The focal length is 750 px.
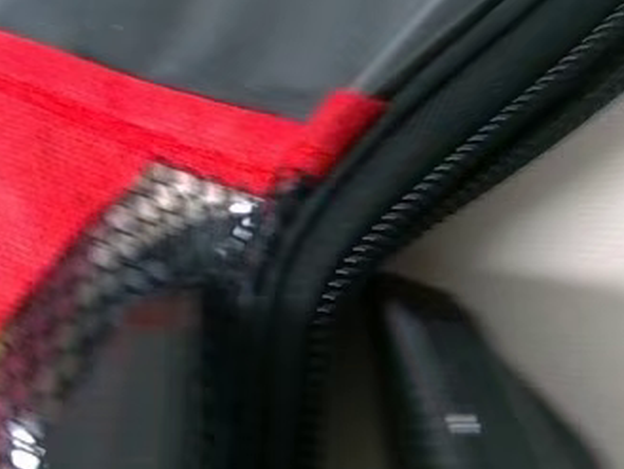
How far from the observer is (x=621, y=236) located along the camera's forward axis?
98 mm

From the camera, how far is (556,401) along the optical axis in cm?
9.4

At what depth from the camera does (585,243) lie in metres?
0.10

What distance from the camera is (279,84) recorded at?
10.5 centimetres

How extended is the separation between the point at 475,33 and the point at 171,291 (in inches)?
1.79

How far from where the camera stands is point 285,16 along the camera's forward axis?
0.357ft

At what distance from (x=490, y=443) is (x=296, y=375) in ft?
0.07

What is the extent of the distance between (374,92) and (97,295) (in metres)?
0.04

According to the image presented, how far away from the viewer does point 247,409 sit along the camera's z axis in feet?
0.28

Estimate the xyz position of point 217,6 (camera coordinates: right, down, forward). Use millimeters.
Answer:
(-15, -35, 114)

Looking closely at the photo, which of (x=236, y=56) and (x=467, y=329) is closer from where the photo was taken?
(x=467, y=329)

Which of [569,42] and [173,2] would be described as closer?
[569,42]

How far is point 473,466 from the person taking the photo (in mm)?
68

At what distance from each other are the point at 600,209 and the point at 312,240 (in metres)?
0.04

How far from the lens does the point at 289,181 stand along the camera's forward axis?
87 mm

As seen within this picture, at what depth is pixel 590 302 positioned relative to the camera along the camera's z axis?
0.10m

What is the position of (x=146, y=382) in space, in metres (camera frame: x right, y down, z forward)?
(-0.016, 0.014, 0.070)

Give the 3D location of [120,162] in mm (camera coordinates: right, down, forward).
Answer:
(-28, -10, 106)

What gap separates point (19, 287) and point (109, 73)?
0.04 m
